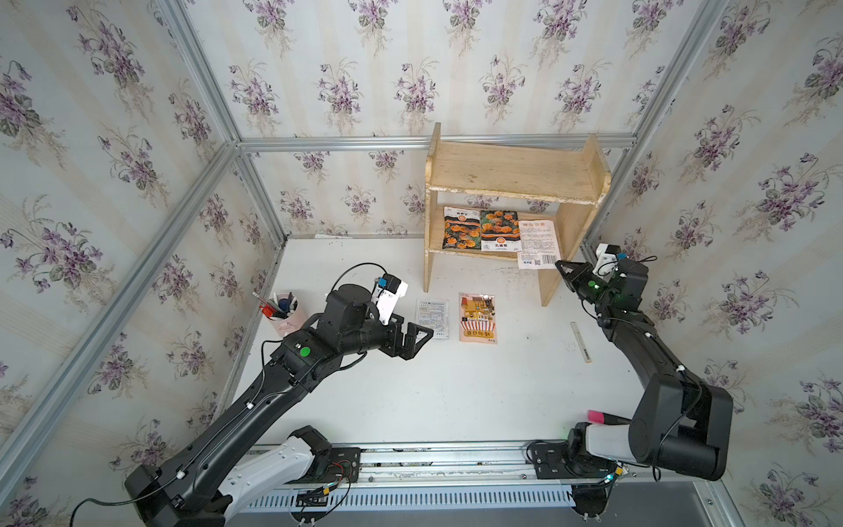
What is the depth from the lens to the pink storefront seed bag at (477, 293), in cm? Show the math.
Edge pixels: (459, 292), (495, 294)
Physical span ≈ 11.9 cm
Span in pixels = √((495 - 459)² + (294 - 292)²) = 36 px
Focal length ≈ 320 px
Depth = focal length × physical span / span in pixels = 320 × 11.9 / 36 = 105.8 cm
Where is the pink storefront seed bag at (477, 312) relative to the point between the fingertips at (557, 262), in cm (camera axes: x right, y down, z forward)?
-18.8, 15.6, 15.7
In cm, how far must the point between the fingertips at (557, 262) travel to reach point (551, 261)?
1.7
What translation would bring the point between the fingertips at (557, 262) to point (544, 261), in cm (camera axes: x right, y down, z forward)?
-3.0, -0.2, 1.0
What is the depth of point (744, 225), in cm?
70.5
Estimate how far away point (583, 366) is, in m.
0.922
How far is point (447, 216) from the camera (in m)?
0.980
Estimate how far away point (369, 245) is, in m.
1.229
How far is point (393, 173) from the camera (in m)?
1.077
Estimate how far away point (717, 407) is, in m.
0.422
